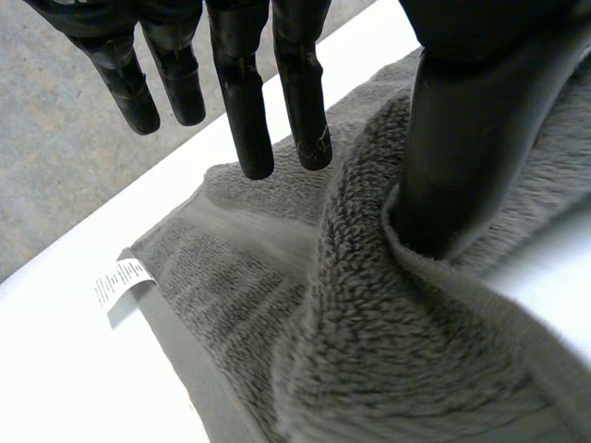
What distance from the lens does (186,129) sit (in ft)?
2.076

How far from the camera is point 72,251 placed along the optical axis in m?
0.501

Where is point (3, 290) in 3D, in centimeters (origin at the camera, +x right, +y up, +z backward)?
(-43.3, -9.7, -53.1)

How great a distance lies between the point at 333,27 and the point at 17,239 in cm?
67.1

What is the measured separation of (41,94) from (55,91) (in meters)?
0.020

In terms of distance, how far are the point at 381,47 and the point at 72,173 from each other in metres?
0.507

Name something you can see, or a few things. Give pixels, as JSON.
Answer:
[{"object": "towel", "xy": [369, 351]}, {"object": "white care label", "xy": [123, 280]}]

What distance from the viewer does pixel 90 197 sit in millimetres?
596

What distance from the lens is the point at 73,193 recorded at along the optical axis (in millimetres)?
584

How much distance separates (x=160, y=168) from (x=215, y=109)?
0.150 meters

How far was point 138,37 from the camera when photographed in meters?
0.562

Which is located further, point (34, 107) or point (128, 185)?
point (128, 185)

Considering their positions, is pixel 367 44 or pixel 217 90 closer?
pixel 367 44

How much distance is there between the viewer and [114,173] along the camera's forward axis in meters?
0.604

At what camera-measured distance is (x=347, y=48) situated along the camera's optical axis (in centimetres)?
56.5

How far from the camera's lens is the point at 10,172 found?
0.538m

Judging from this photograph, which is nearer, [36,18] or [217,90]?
[36,18]

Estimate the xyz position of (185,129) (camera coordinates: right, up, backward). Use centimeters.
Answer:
(-19.4, 16.6, -63.2)
